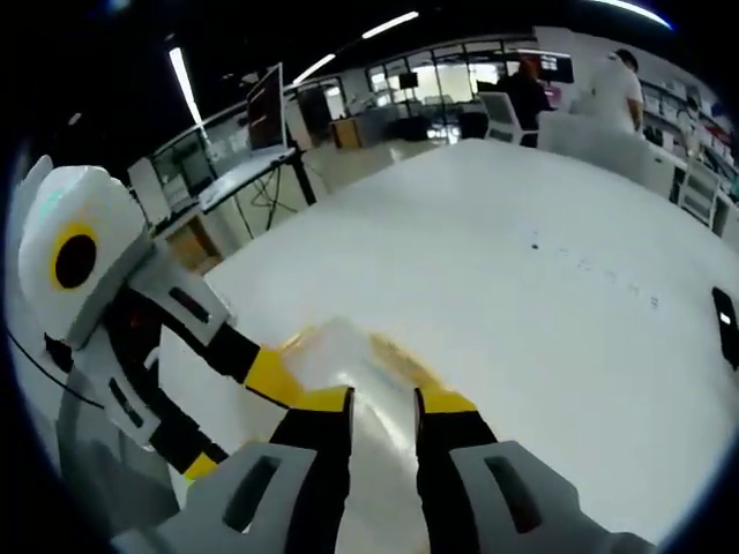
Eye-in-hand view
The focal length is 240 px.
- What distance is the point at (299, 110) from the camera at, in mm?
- 4069 mm
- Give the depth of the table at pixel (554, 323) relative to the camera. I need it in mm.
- 208 mm
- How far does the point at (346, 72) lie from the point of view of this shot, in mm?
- 3822 mm
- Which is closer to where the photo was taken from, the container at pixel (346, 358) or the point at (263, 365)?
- The point at (263, 365)
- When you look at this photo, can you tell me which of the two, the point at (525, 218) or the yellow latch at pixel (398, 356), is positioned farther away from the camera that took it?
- The point at (525, 218)
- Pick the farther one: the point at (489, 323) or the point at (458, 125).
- The point at (458, 125)
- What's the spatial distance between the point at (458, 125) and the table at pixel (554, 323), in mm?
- 4418 mm
